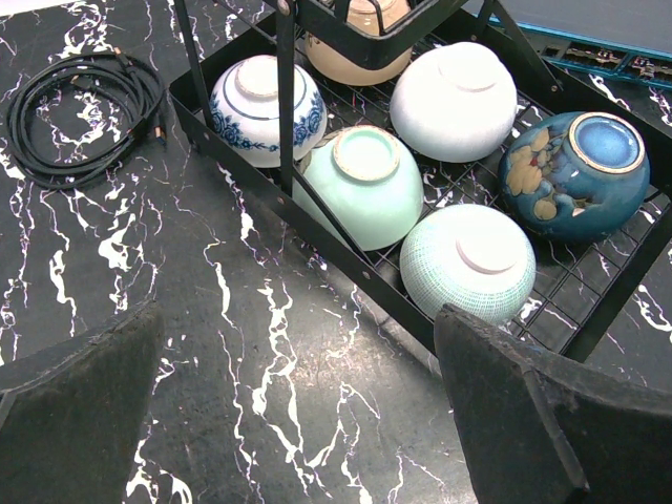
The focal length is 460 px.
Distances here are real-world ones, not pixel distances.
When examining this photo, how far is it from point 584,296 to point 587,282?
14 mm

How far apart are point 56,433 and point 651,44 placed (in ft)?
2.043

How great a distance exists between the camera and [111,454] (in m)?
0.105

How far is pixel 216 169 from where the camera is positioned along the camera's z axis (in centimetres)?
45.2

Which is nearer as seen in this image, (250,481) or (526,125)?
(250,481)

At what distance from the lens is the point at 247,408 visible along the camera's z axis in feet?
1.197

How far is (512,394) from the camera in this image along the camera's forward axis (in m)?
0.097

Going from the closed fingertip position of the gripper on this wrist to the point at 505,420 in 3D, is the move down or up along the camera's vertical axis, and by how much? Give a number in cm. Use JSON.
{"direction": "down", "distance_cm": 1.8}

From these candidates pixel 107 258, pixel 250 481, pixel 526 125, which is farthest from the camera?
pixel 526 125

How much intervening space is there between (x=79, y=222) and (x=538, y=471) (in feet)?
1.453

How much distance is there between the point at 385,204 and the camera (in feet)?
1.219

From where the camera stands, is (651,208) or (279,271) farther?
(651,208)

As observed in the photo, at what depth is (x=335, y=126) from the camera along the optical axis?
0.483 metres

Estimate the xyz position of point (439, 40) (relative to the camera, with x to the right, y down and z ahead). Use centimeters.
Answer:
(11.4, -23.6, 51.4)

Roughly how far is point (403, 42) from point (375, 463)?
30.0 cm

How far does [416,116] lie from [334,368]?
238 millimetres

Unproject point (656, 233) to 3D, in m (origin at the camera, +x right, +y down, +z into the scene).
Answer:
(0.286, -0.016, 0.421)

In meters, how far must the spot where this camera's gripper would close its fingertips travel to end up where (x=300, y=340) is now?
0.249

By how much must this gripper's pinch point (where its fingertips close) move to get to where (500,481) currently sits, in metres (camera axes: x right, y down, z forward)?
(0.049, 0.032, -0.045)

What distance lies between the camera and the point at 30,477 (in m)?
0.074

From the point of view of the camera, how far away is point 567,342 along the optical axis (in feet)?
1.289

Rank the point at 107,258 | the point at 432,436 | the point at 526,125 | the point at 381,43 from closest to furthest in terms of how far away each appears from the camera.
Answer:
the point at 381,43 < the point at 432,436 < the point at 107,258 < the point at 526,125

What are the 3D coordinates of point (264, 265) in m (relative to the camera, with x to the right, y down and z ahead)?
(-0.067, 0.012, 0.415)

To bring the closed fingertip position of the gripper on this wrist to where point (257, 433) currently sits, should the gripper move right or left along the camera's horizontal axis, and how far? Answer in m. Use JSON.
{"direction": "left", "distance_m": 0.050}

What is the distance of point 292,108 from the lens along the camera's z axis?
0.909 ft

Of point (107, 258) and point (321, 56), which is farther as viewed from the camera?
point (321, 56)

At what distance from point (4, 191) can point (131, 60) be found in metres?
0.198
